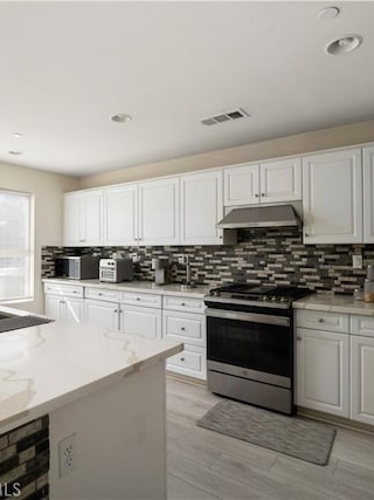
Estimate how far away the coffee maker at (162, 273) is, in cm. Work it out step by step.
Opposite edges: (160, 257), (160, 285)
True size: about 34.0 cm
Size in pixels = 285 - 257 = 28 px
Focal length: about 320 px
Depth = focal length * true size / size in pixels = 320 * 34.0 / 28 = 388.6 cm
